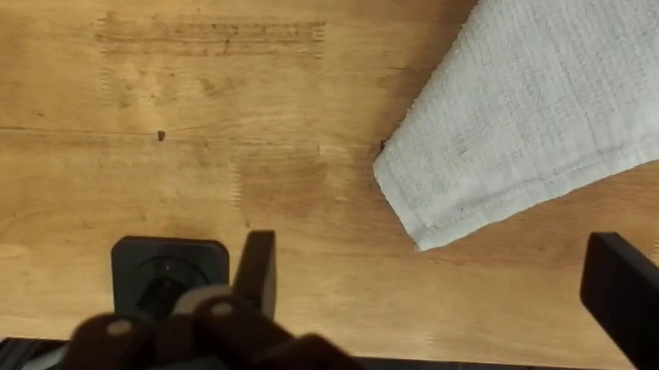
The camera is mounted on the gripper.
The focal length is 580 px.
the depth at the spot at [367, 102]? The depth is 34.8 cm.
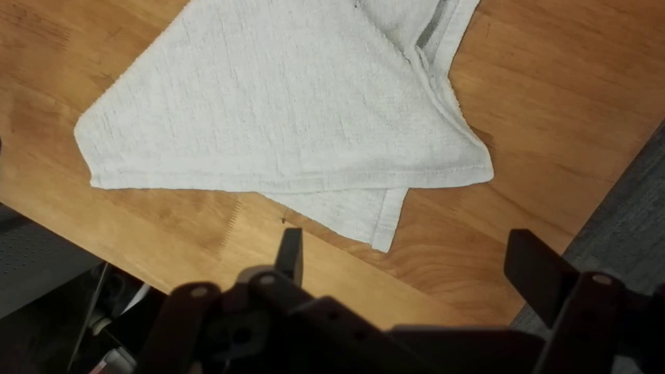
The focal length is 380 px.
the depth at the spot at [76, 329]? The depth is 153.2 cm.
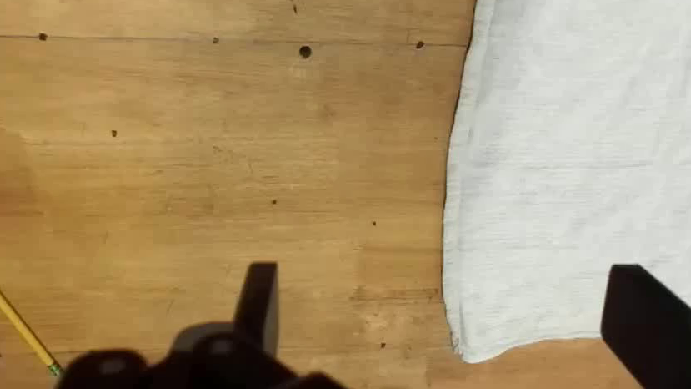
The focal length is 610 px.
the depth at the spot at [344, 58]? The depth is 48.5 cm.
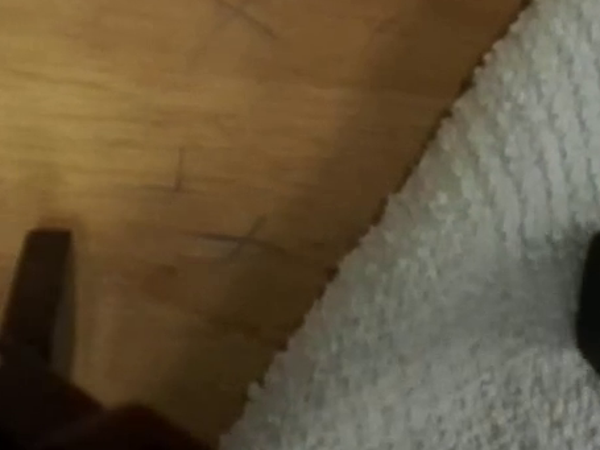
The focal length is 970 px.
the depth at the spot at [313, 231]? The depth is 16.7 cm.
